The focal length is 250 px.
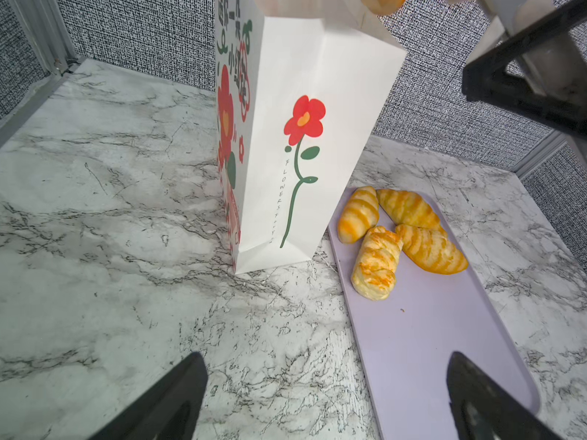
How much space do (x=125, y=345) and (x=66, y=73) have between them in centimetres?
45.7

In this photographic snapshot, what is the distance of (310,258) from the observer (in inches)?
14.33

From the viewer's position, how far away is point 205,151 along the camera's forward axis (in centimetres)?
44.2

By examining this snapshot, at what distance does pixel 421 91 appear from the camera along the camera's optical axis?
22.49 inches

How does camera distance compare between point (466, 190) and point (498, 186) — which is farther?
point (498, 186)

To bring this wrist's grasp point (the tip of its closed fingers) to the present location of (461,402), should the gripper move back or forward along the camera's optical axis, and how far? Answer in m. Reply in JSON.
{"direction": "back", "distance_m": 0.018}

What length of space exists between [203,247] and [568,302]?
0.706 m

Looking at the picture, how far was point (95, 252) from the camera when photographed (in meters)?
0.314

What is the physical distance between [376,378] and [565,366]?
1.193 feet

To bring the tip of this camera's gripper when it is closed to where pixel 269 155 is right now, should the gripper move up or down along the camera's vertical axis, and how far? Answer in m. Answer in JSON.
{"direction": "up", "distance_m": 0.100}

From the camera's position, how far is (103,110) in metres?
0.441

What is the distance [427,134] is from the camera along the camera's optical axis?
2.137 feet

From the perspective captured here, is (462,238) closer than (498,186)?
Yes

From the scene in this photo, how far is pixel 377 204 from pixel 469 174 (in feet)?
1.285

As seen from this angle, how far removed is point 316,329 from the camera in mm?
313

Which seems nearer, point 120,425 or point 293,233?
point 120,425

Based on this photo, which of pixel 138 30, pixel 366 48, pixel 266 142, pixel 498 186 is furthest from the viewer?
pixel 498 186

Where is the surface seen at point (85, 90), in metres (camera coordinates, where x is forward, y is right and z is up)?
(0.455, -0.335, 0.198)

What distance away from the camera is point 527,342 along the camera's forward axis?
0.366 meters

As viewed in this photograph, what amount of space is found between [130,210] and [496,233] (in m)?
0.691

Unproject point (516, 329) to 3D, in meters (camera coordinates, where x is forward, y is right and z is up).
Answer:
(0.376, 0.384, -0.177)

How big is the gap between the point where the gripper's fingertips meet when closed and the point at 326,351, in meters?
0.233

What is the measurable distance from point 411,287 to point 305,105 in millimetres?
324

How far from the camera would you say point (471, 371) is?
0.073 meters

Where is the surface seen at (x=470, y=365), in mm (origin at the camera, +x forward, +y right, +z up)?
(76, 60, -46)

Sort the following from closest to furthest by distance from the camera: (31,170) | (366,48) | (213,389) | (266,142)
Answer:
(366,48) < (266,142) < (213,389) < (31,170)

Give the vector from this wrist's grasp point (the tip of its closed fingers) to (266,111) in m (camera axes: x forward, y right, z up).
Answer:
(0.078, -0.028, 0.121)
